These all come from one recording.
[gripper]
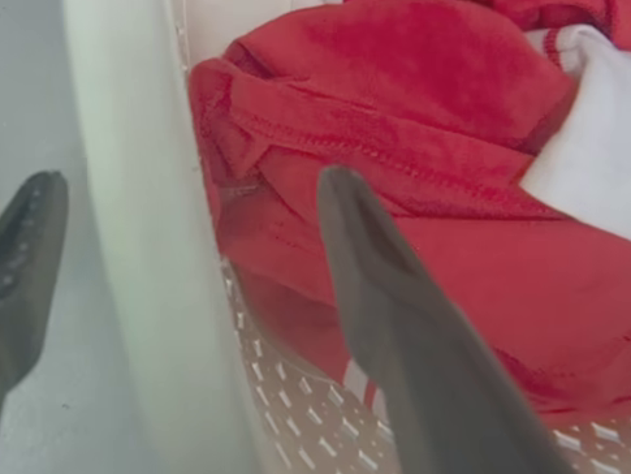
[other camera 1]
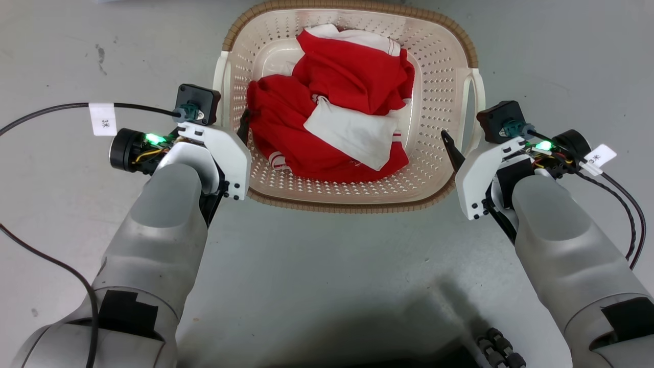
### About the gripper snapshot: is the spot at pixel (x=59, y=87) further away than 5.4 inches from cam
yep

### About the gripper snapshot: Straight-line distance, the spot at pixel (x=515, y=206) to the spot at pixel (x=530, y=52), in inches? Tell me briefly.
2 inches or so.

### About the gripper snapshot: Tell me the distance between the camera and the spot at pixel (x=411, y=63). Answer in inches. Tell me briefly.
It's 8 inches away.

